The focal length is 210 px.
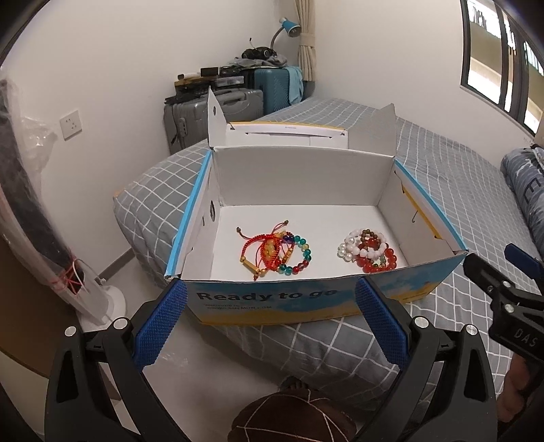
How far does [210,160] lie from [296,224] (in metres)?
0.178

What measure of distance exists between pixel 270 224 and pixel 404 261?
0.247 metres

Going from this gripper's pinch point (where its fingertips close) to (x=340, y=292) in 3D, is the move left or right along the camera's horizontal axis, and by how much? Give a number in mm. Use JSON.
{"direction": "right", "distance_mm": 66}

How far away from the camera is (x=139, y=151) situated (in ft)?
2.536

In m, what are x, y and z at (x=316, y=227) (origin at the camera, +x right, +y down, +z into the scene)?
(0.079, 0.007, 0.357)

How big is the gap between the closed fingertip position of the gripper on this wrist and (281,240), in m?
0.193

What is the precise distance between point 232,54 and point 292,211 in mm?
1085

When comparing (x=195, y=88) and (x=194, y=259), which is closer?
(x=194, y=259)

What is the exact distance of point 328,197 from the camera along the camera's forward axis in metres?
0.390

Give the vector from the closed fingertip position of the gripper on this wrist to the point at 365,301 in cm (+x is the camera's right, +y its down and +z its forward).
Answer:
(5.0, 0.6, -3.4)

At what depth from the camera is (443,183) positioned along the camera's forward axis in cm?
56.6

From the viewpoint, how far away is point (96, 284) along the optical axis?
651 millimetres

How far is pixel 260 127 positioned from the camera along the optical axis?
0.521 metres

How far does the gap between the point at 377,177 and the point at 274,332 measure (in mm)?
327

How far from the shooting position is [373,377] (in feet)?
0.649

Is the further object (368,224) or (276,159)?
(368,224)

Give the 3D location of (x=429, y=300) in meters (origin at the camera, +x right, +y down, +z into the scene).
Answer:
(0.254, 0.122, 0.246)

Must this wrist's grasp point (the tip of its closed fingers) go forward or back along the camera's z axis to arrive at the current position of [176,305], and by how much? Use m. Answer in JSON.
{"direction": "back", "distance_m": 0.037}

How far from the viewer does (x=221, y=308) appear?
0.190m

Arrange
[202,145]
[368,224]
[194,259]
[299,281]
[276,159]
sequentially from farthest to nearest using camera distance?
[202,145], [368,224], [276,159], [194,259], [299,281]

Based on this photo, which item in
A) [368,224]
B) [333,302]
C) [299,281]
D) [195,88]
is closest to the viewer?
[299,281]

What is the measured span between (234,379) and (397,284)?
28.15 inches

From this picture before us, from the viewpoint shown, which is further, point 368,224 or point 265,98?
point 265,98

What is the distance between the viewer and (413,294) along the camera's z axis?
227mm

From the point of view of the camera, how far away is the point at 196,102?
67.7 centimetres

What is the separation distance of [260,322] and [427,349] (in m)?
0.202

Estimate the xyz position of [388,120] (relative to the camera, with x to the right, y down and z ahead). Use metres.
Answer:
(0.240, -0.211, 0.341)
